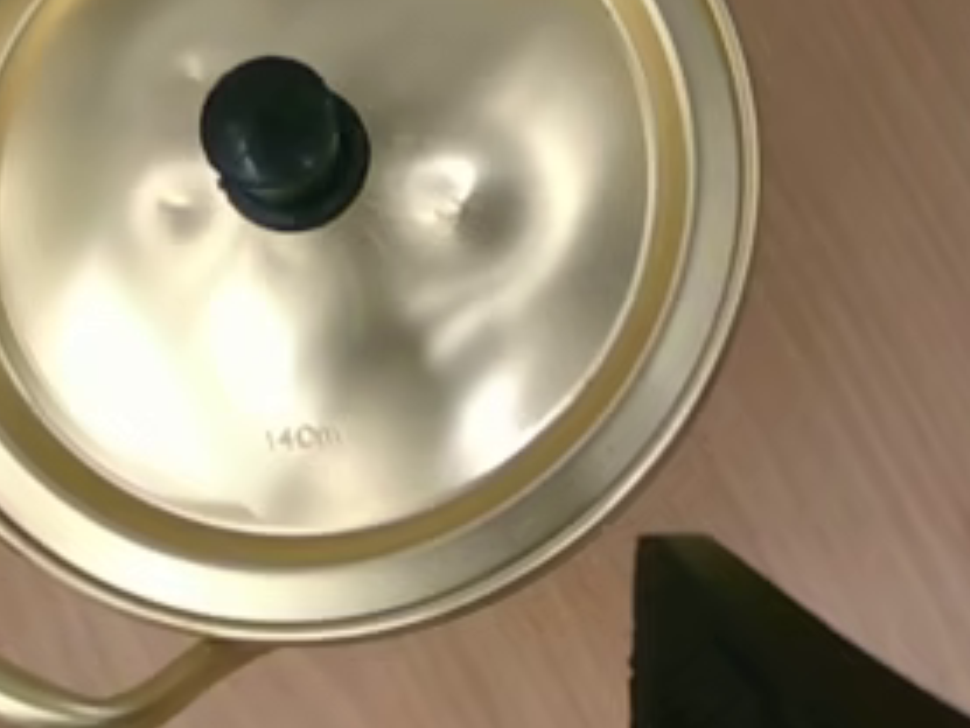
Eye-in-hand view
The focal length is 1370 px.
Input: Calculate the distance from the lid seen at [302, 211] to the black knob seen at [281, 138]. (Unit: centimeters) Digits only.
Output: 1.7
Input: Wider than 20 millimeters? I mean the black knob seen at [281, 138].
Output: yep
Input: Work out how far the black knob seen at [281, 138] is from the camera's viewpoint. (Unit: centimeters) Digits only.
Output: 22.8
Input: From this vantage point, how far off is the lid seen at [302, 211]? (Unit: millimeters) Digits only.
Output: 240
